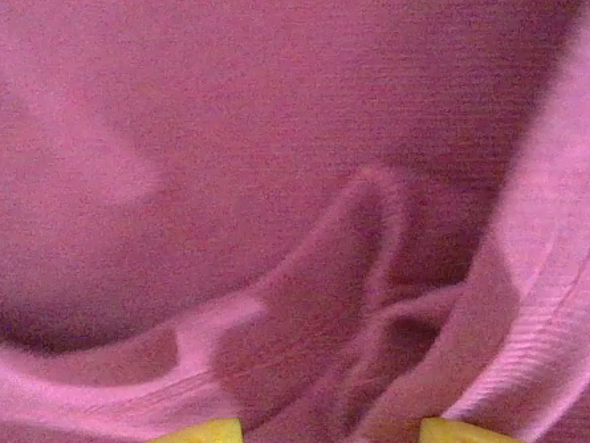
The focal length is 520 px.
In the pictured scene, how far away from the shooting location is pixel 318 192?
10.4cm

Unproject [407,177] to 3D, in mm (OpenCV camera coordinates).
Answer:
(21, -8, 94)

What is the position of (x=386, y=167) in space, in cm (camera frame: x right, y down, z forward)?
(1.7, -1.0, 9.7)

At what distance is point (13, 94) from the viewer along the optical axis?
0.355 feet

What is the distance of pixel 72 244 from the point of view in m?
0.112

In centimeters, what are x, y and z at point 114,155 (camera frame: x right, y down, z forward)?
(-3.6, -1.3, 10.8)

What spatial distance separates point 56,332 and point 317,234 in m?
0.062

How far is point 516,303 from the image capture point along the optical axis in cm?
8.2

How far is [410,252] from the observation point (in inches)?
3.77

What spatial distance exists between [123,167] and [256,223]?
29 mm

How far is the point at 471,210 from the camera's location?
0.307ft

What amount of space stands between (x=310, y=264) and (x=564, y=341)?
0.155 ft

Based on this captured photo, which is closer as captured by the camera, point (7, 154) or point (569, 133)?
point (569, 133)

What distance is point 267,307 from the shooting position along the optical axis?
0.103 meters

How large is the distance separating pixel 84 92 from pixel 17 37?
0.016 metres

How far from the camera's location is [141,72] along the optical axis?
105 millimetres

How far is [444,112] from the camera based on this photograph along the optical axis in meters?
0.099

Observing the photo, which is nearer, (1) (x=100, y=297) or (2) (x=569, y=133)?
(2) (x=569, y=133)
